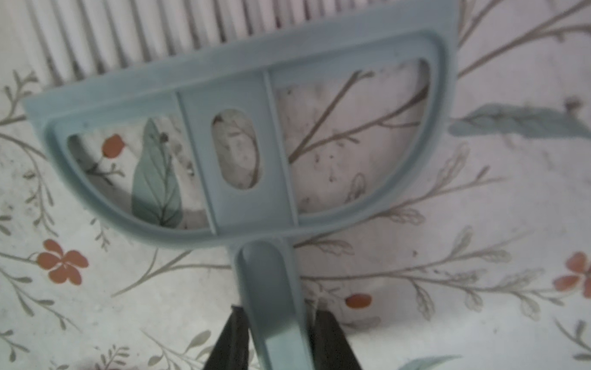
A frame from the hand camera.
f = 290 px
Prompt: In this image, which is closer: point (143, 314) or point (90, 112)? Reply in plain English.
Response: Out of point (143, 314) and point (90, 112), closest to the camera is point (90, 112).

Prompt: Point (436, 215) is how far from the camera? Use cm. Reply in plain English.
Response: Point (436, 215) appears at a camera distance of 8.3 centimeters.

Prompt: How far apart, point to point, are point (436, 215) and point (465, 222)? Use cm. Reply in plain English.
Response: The Euclidean distance from point (436, 215) to point (465, 222) measures 0.8 centimeters.

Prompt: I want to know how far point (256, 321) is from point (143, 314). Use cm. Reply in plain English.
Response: Between point (256, 321) and point (143, 314), the distance is 4.3 centimeters.

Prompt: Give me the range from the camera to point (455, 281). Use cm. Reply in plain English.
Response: The depth of point (455, 281) is 8.9 centimeters.

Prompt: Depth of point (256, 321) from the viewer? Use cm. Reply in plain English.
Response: Point (256, 321) is at a depth of 9.8 centimeters.

